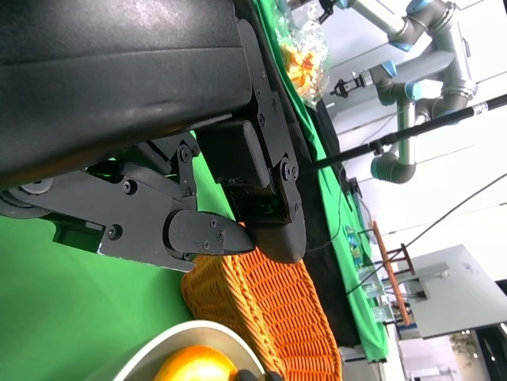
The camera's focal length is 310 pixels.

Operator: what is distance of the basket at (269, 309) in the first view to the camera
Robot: 459 mm
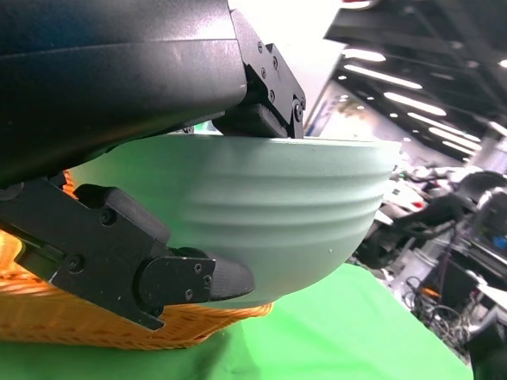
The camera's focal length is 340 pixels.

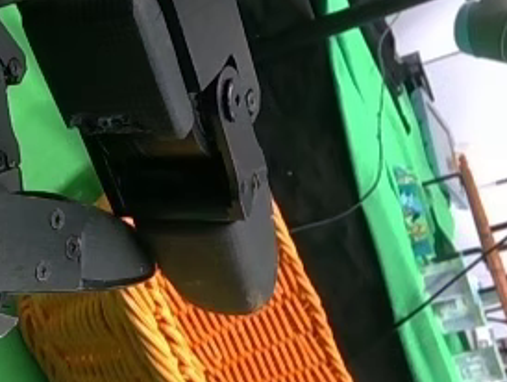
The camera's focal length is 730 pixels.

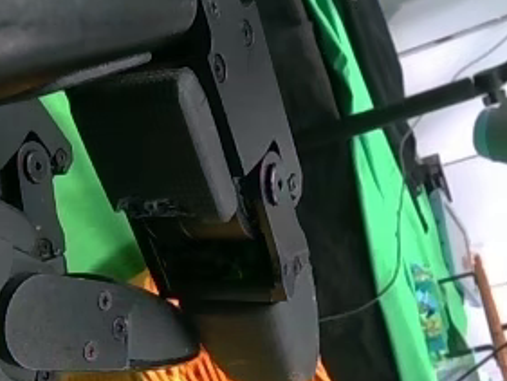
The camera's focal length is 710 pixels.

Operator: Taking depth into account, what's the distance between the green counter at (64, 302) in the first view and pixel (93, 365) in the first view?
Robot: 51 mm
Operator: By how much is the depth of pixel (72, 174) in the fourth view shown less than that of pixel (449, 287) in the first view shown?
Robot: 964 mm
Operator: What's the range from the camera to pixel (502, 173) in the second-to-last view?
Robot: 2150 mm
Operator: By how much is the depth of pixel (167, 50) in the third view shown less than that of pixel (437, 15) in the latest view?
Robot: 1789 mm
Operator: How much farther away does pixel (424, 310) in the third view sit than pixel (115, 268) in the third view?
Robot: 864 mm
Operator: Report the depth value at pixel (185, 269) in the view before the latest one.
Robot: 157 mm
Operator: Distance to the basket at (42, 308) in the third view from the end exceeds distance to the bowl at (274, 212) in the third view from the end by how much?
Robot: 136 mm
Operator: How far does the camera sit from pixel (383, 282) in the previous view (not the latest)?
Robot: 988 mm
